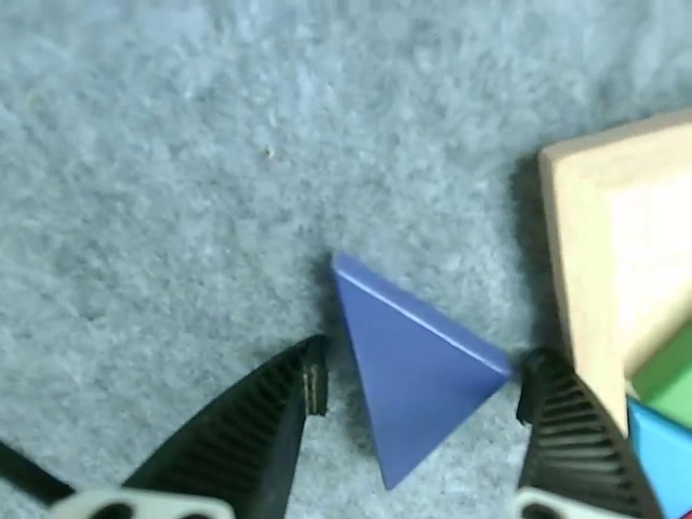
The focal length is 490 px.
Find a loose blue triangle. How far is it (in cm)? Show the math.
Location: (417, 363)
Edges: (360, 371), (483, 340)
Apparent span = √((483 - 360)² + (371 - 340)²) = 127 px
True span ≈ 2.8 cm
Depth = focal length × true span / apparent span = 490 × 2.8 / 127 = 10.8 cm
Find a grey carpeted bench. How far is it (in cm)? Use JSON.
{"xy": [163, 161], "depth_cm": 9.7}
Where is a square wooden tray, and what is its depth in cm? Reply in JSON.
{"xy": [606, 237], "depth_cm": 9.3}
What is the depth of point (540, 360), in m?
0.108
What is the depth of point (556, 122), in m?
0.091
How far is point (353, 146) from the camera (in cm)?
9.4
